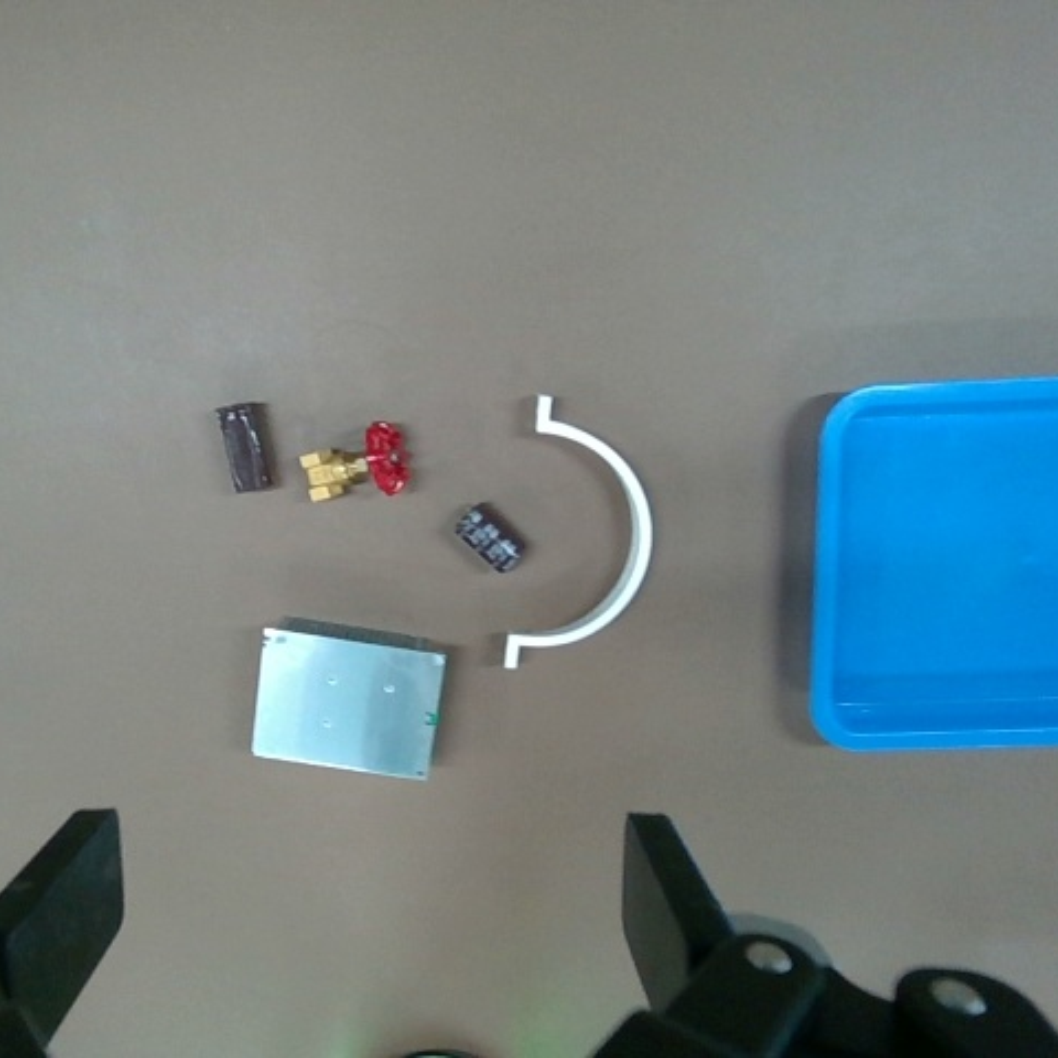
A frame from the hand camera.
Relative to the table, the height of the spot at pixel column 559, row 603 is 0 mm.
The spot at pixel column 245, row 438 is 18 mm above the table.
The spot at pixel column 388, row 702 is 38 mm above the table.
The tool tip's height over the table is 474 mm.
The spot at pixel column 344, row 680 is 38 mm above the table.
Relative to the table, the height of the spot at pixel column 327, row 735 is 38 mm.
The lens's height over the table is 625 mm.
